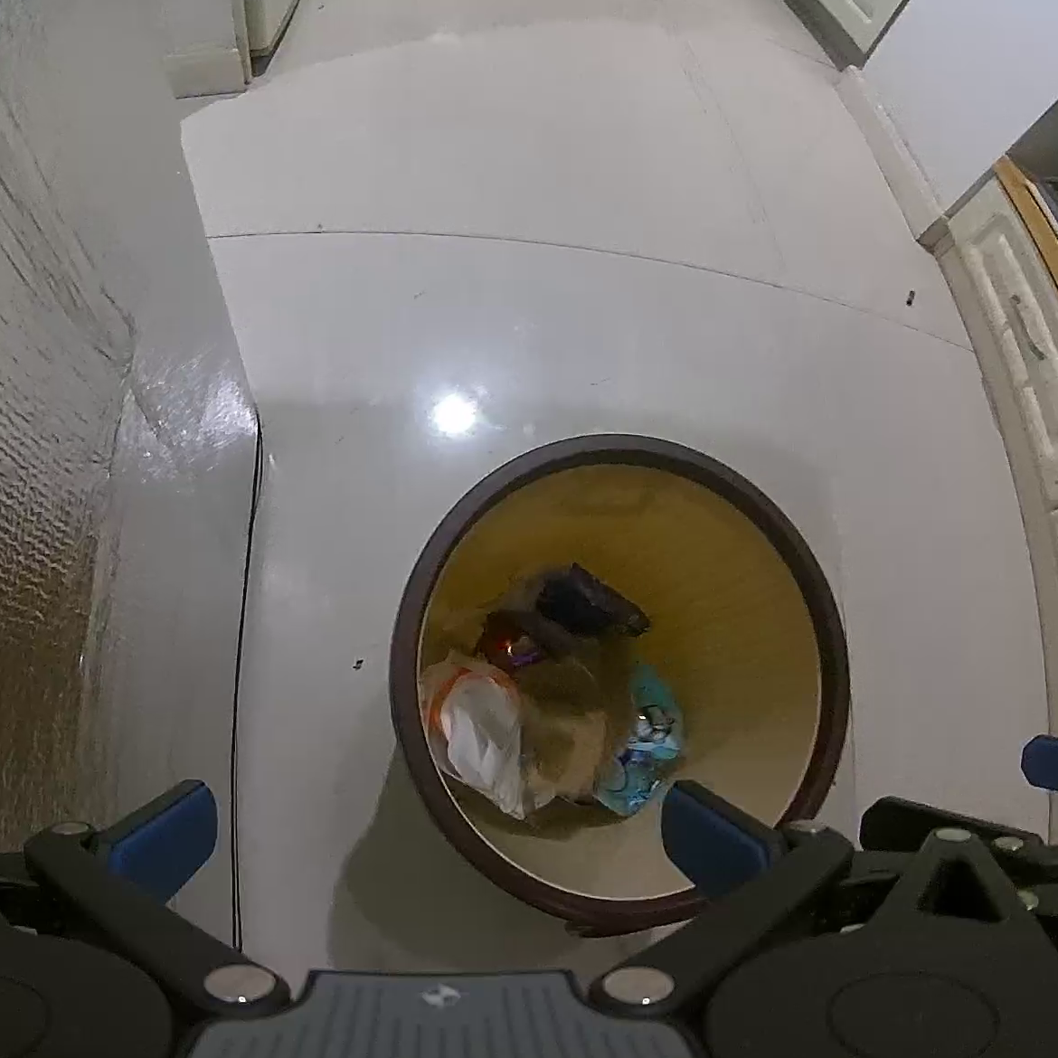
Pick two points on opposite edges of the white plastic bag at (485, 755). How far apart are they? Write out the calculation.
True size ≈ 12.2 cm
Edges: (451, 654), (506, 814)
Apparent size = √((506 − 451)² + (814 − 654)²) = 169 px
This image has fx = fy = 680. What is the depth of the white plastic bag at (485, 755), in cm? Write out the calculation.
Depth = focal length × true size ÷ apparent size = 680 × 12.2 ÷ 169 = 49.1 cm
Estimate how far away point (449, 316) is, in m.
0.619
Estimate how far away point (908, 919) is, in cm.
6.2
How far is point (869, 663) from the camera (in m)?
0.605
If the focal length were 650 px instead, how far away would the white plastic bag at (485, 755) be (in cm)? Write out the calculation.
Depth = focal length × true size ÷ apparent size = 650 × 12.2 ÷ 169 = 46.9 cm
